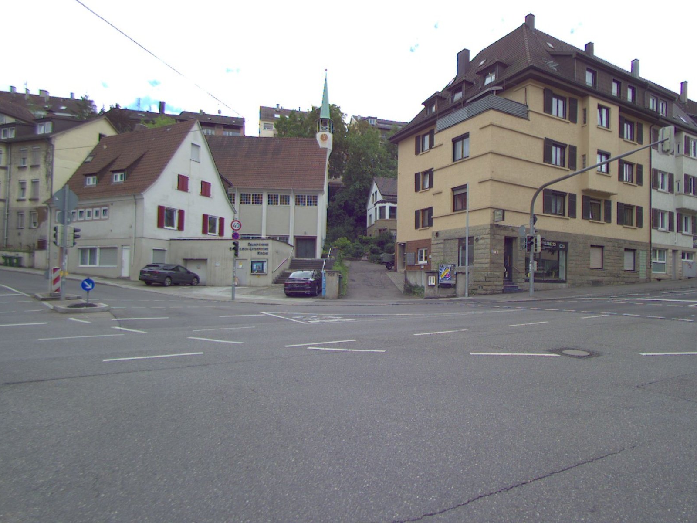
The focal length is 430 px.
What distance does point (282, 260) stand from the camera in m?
33.5

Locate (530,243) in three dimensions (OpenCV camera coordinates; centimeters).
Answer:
(946, -90, 2184)

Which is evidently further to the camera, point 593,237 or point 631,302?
point 593,237

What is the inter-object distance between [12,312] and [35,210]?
33762mm

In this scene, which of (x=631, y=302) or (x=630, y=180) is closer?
(x=631, y=302)

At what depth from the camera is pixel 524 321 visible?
10858 mm

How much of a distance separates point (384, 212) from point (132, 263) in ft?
99.8

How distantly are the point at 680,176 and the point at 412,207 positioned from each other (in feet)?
69.9

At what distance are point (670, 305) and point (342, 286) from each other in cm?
1692

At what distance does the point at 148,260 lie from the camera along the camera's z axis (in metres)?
29.6

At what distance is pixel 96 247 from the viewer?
114 ft

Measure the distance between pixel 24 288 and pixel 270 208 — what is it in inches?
1152

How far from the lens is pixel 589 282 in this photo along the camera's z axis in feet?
87.1

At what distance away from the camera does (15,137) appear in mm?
42503

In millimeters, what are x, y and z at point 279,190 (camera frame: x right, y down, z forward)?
(-7804, -7805, 49593)

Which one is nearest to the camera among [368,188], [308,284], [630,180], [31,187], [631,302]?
[631,302]

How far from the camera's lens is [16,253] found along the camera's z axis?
39186 millimetres

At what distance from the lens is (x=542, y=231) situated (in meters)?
25.7

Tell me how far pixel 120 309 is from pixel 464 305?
11877 millimetres

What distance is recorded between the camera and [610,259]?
95.1ft

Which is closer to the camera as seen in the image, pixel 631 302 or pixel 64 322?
pixel 64 322

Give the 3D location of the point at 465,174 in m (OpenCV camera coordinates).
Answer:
(7.01, -4.96, 25.34)

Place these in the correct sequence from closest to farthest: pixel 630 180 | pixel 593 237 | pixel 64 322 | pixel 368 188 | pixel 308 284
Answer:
pixel 64 322
pixel 308 284
pixel 593 237
pixel 630 180
pixel 368 188
